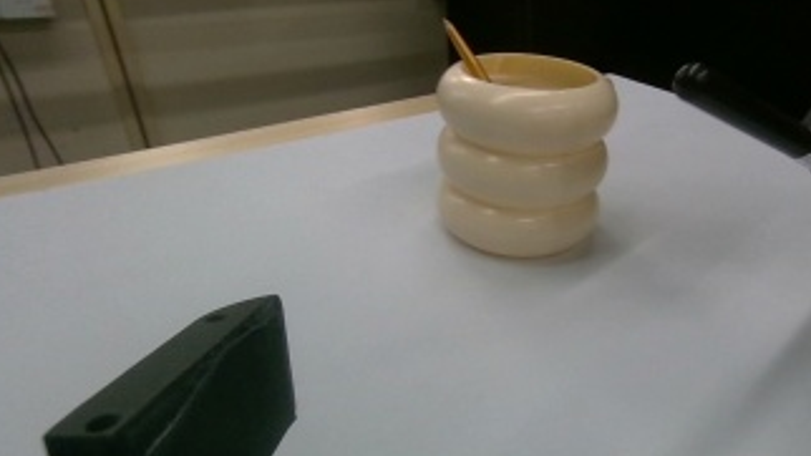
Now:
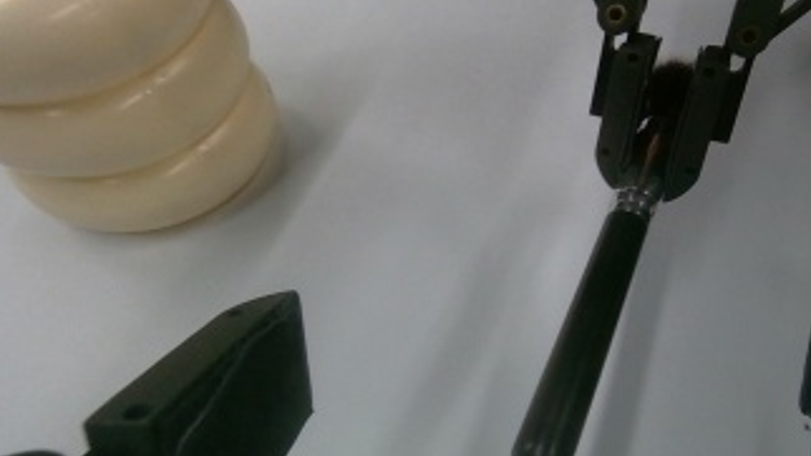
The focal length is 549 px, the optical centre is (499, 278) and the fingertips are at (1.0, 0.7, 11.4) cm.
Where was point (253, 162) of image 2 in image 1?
[572, 240]
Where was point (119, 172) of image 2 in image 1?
[501, 206]
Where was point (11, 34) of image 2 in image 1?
[508, 111]
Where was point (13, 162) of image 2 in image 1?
[450, 174]
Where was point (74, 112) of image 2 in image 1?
[502, 160]
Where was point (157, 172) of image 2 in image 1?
[517, 216]
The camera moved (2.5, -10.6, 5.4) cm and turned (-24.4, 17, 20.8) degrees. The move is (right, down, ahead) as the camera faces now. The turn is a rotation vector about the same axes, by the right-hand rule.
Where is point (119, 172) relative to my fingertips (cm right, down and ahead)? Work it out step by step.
Match in image 1: (501, 206)
Lens distortion: small
With the camera's turn undone = (501, 206) rotated by (24.4, -17, -20.8) degrees = (238, -32)
Parallax in y = -32 - 172 = -204 px
Pixels from centre = -32 - 278 = -310 px
Depth = (focal length · move down - pixels from centre · move ahead) / parallax = (549 · (-10.6) - (-310) · 5.4) / (-204) = (-5819.4 - (-1674)) / (-204) = -4145.4 / (-204) = 20.3 cm
Right of the camera ≈ -14.2 cm
Down from the camera ≈ -4.0 cm
From the fingertips = (right, down, depth) - fingertips = (-14.2, -4.0, 20.3) - (1.0, 0.7, 11.4) = (-15.2, -4.7, 8.9) cm
Between the fingers? no
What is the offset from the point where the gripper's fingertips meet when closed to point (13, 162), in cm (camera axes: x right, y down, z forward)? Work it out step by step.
Match in image 1: (450, 174)
Lens distortion: small
With the camera's turn undone = (450, 174) rotated by (24.4, -17, -20.8) degrees = (152, -59)
Parallax in y = -59 - 162 = -221 px
Pixels from centre = -59 - 278 = -337 px
Depth = (focal length · move down - pixels from centre · move ahead) / parallax = (549 · (-10.6) - (-337) · 5.4) / (-221) = (-5819.4 - (-1819.8)) / (-221) = -3999.6 / (-221) = 18.1 cm
Right of the camera ≈ -16.2 cm
Down from the camera ≈ -3.9 cm
From the fingertips = (right, down, depth) - fingertips = (-16.2, -3.9, 18.1) - (1.0, 0.7, 11.4) = (-17.2, -4.6, 6.7) cm
Between the fingers? no
